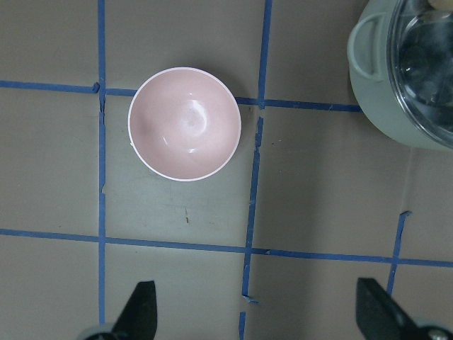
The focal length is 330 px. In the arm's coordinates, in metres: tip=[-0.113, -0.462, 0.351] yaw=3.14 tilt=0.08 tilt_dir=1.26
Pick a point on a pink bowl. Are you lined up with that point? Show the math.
Pink bowl: pixel (185, 118)
Where the gripper would land: (241, 167)
Error right in the picture ≈ -0.084 m
Error up in the picture ≈ 0.076 m
Picture right, in the arm's axes = (cos(yaw), sin(yaw)) = (cos(3.14), sin(3.14)) = (-1.000, 0.002)
Picture up, in the arm's axes = (-sin(yaw), cos(yaw)) = (-0.002, -1.000)
Move = error right × picture right + error up × picture up = -0.084 × (-1.000, 0.002) + 0.076 × (-0.002, -1.000) = (0.084, -0.076) m
Goal = tip + move = (-0.113, -0.462) + (0.084, -0.076) = (-0.029, -0.538) m
Distance to move = √(0.084² + (-0.076)²) = 0.113 m
Lined up (within 0.02 m)? 0.113 ≥ 0.02, so no
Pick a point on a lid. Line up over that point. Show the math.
Lid: pixel (420, 37)
Where the gripper would land: (241, 167)
Error right in the picture ≈ 0.234 m
Error up in the picture ≈ 0.179 m
Picture right, in the arm's axes = (cos(yaw), sin(yaw)) = (cos(3.14), sin(3.14)) = (-1.000, 0.002)
Picture up, in the arm's axes = (-sin(yaw), cos(yaw)) = (-0.002, -1.000)
Move = error right × picture right + error up × picture up = 0.234 × (-1.000, 0.002) + 0.179 × (-0.002, -1.000) = (-0.234, -0.179) m
Goal = tip + move = (-0.113, -0.462) + (-0.234, -0.179) = (-0.347, -0.641) m
Distance to move = √((-0.234)² + (-0.179)²) = 0.295 m
Lined up before the move (within 0.02 m)? 0.295 ≥ 0.02, so no
